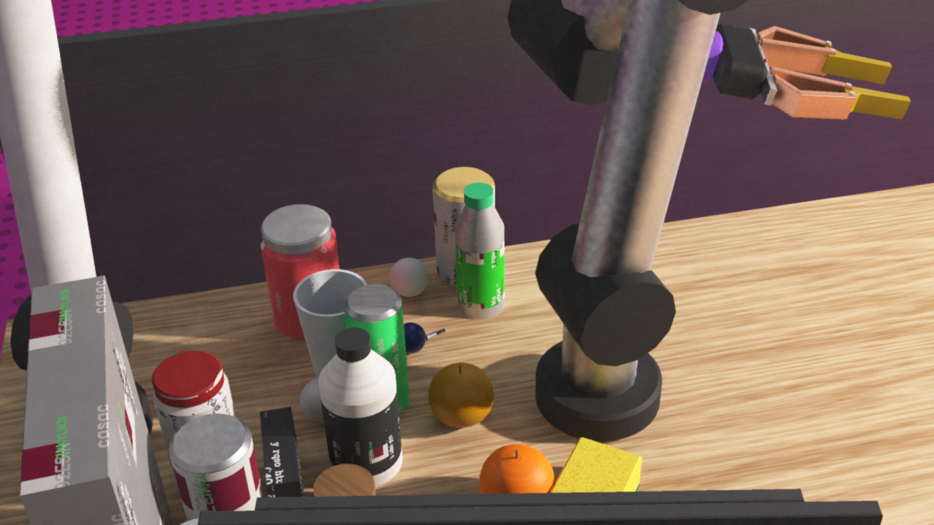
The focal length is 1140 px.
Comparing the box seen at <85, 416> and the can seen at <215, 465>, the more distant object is the can.
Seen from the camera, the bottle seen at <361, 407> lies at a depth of 98 centimeters.
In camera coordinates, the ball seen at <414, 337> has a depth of 116 centimeters.
